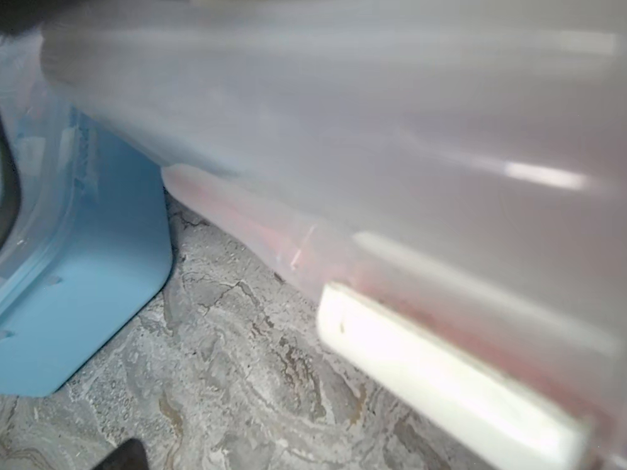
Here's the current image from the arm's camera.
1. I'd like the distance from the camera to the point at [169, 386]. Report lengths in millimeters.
Close to 241 millimetres.
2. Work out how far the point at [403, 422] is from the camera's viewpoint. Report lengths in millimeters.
Somewhere near 153 millimetres.
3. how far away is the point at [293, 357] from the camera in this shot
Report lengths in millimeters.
Roughly 197 millimetres from the viewpoint.
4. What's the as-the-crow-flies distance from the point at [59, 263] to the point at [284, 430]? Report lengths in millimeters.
It's about 141 millimetres.
